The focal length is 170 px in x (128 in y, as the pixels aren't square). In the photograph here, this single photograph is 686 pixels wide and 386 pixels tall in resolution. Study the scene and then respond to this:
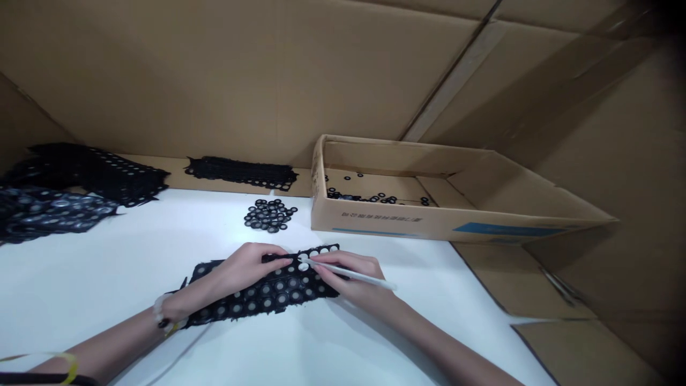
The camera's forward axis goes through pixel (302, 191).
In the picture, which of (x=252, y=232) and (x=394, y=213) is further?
(x=252, y=232)

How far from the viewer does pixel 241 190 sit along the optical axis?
46.0 centimetres

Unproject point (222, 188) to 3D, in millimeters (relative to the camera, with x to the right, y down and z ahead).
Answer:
(-217, -11, 457)

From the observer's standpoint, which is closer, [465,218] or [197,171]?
[465,218]

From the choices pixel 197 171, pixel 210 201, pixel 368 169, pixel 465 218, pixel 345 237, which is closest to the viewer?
pixel 465 218

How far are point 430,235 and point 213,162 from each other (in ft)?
2.081

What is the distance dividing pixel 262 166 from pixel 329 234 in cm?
35.9

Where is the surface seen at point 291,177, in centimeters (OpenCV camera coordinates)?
(-3.4, -5.6, 51.9)

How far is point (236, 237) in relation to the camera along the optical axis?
350mm

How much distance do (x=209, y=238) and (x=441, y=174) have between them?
2.336 ft

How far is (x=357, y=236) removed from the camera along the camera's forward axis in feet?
1.226

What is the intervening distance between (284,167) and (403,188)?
0.388 meters

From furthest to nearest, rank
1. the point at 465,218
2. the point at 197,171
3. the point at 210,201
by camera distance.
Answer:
the point at 197,171 → the point at 210,201 → the point at 465,218

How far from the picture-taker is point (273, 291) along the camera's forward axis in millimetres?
265

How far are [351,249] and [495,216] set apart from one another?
0.828 ft

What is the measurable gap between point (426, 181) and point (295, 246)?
1.670ft

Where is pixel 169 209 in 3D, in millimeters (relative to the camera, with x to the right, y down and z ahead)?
(-306, 56, 387)

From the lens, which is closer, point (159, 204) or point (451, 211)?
point (451, 211)

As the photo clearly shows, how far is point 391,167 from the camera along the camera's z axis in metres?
0.539

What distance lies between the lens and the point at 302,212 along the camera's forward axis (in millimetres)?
419

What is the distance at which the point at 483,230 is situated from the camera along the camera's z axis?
0.319m

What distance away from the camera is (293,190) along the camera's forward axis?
475mm

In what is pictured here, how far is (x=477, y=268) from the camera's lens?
340 mm
